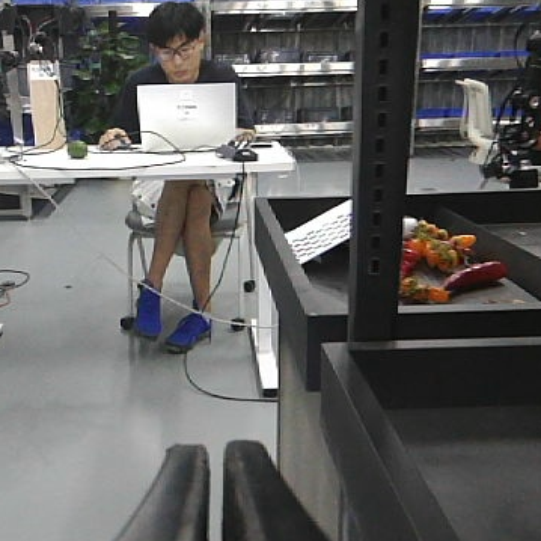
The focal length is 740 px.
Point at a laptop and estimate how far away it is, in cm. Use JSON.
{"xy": [186, 118], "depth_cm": 246.9}
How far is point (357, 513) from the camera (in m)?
0.65
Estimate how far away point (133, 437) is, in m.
2.23
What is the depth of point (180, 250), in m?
3.03
